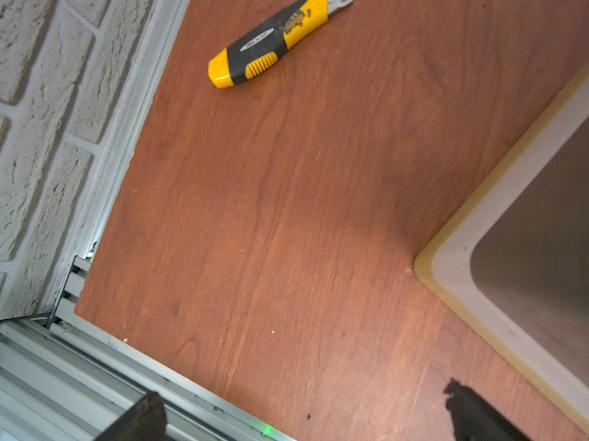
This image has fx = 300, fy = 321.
* **left-right and up-down from the gripper's centerline to the yellow-black utility knife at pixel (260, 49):** 4.9 cm to the left / 10.7 cm up
* **the yellow-black utility knife ahead of fingertips along the tool axis:** 26.8 cm
